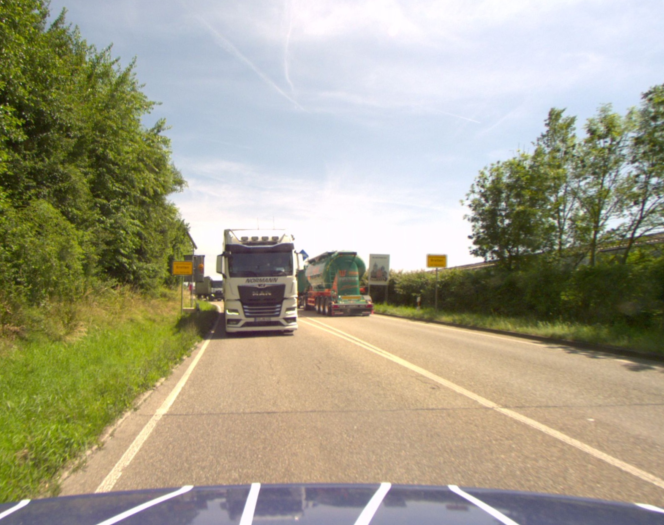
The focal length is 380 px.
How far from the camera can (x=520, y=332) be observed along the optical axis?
44.1 ft

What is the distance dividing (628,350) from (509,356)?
2.31m

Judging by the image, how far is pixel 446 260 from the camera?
20115mm

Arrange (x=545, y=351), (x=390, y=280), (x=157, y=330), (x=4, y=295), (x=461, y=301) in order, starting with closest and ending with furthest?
(x=4, y=295), (x=545, y=351), (x=157, y=330), (x=461, y=301), (x=390, y=280)

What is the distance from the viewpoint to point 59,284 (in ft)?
27.6

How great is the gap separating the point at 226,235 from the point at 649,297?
13629 millimetres

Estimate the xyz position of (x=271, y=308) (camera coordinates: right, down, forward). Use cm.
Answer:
(-230, 168, 1366)

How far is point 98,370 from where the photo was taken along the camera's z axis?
266 inches

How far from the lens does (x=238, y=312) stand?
479 inches

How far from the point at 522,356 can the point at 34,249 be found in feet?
38.0

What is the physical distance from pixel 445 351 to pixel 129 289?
12731 mm

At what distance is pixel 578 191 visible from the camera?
56.7ft

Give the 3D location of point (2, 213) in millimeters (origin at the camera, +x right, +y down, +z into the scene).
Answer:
(-6628, -1027, 6663)

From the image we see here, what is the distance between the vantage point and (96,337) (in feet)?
30.9

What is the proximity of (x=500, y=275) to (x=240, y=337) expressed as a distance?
43.1 feet

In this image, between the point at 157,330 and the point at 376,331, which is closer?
the point at 157,330

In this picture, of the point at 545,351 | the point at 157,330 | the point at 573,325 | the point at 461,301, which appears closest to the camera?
the point at 545,351

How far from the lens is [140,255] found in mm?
18200

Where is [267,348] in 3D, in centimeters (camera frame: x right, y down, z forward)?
(-196, 251, 1088)

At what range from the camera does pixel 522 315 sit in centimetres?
1811

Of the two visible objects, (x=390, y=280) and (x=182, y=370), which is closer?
(x=182, y=370)

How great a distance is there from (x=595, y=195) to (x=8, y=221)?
59.3 ft

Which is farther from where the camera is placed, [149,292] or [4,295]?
[149,292]
